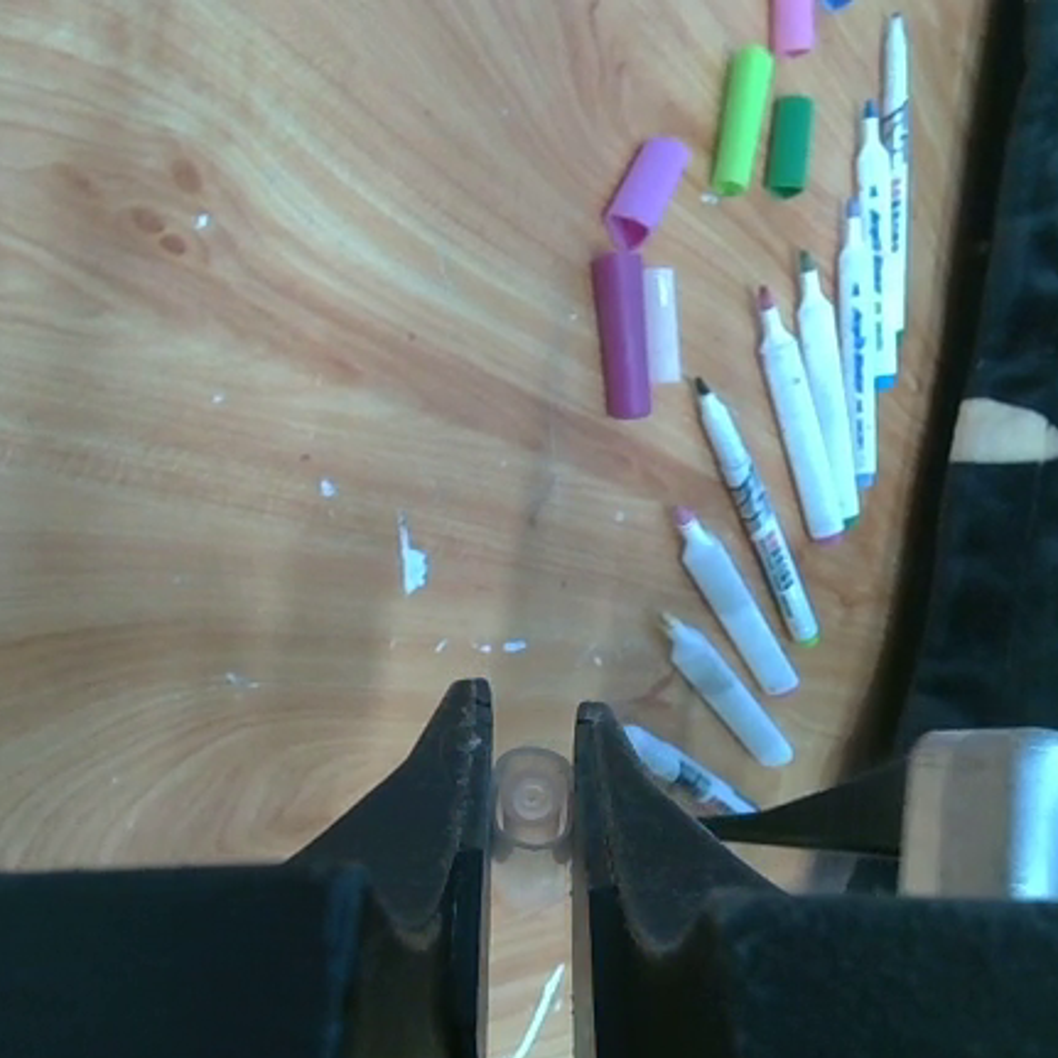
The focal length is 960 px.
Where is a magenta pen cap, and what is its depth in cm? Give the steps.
Pixel: (654, 177)
Opposite edges: (615, 247), (672, 141)
Size in pixels = √((672 − 615)² + (247 − 141)²) = 120 px
Real size ≈ 3.2 cm
Distance from the camera = focal length × real size / size in pixels = 960 × 3.2 / 120 = 25.6 cm
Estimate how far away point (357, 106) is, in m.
0.179
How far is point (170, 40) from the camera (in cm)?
14.8
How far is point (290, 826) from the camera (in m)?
0.186
